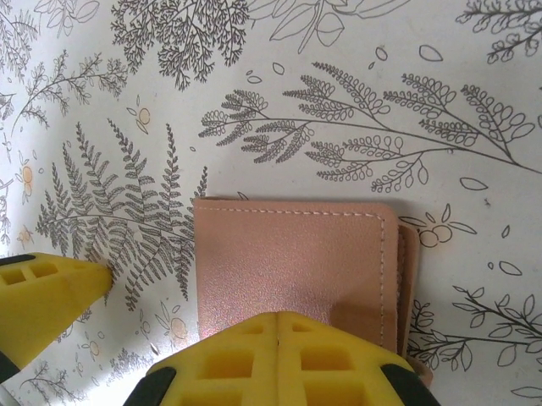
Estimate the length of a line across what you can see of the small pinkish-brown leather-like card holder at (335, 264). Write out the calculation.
Physical span ~ 7.5 cm
Edge pixels: (196, 262), (413, 281)
Span in pixels = sqrt((413 - 196)**2 + (281 - 262)**2) = 218 px
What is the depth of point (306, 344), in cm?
7.2
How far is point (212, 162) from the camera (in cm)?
13.3
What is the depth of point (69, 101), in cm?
18.3
